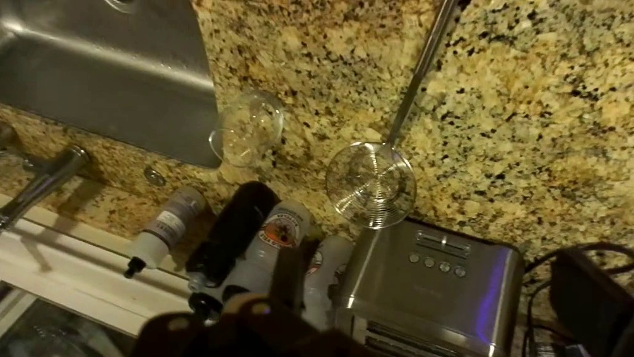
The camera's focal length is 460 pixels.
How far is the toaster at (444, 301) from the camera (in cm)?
66.8
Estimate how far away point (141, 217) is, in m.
1.003
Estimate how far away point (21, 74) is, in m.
1.062
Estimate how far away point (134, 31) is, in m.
1.019
